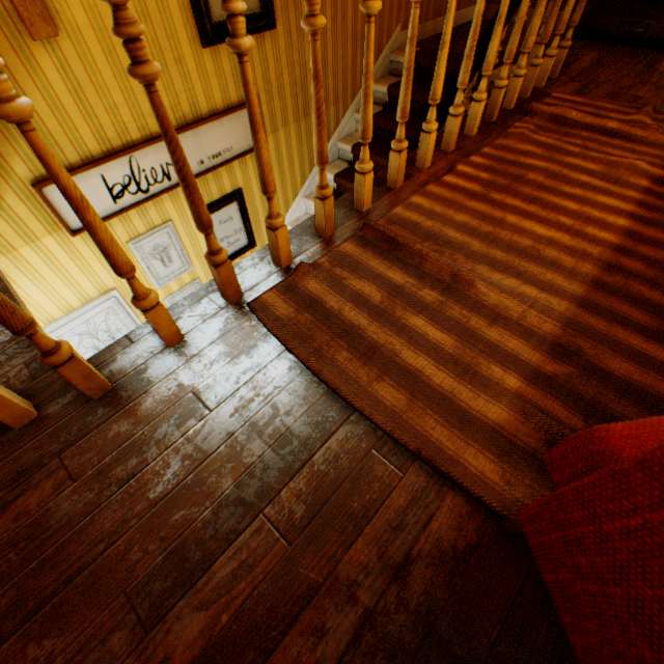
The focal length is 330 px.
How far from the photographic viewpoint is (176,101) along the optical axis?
2.70m

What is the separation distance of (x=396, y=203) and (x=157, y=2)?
2.20m

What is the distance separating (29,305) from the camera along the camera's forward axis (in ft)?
8.81

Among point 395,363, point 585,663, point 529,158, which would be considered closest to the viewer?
point 585,663

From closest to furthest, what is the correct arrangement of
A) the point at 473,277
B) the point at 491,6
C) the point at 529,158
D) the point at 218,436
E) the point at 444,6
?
the point at 218,436 < the point at 473,277 < the point at 529,158 < the point at 444,6 < the point at 491,6

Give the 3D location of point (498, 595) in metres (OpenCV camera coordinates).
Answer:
(0.46, 0.73, 0.92)

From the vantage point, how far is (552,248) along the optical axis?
1766mm

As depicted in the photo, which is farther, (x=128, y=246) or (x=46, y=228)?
(x=128, y=246)

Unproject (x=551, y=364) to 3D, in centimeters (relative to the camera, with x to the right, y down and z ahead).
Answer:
(88, 13, 133)

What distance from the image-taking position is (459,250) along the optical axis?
1781 mm

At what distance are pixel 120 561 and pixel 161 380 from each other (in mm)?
628

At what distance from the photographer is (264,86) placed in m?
3.18

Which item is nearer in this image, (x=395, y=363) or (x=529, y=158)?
(x=395, y=363)

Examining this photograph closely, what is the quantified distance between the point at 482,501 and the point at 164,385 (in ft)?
4.10

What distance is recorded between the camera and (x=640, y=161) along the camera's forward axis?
2.26 m

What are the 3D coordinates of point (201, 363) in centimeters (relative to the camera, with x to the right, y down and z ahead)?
(-56, 14, 143)

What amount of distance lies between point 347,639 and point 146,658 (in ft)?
1.73

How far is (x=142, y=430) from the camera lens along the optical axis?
4.11ft

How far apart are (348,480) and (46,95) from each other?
2.96 meters

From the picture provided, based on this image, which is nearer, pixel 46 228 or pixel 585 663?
pixel 585 663

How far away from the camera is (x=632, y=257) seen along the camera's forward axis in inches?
66.9

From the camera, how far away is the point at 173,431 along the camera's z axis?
125 centimetres

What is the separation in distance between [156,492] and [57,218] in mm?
2441
